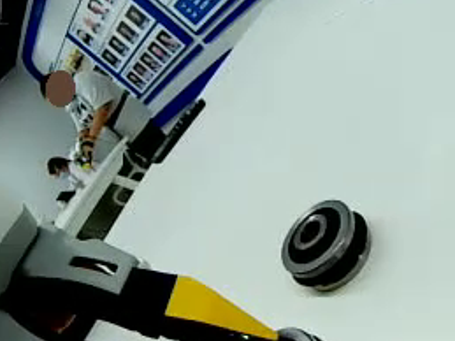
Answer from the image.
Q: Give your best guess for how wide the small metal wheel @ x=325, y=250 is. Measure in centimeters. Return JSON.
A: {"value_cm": 4.1}
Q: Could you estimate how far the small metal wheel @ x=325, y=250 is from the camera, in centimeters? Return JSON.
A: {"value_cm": 15.8}
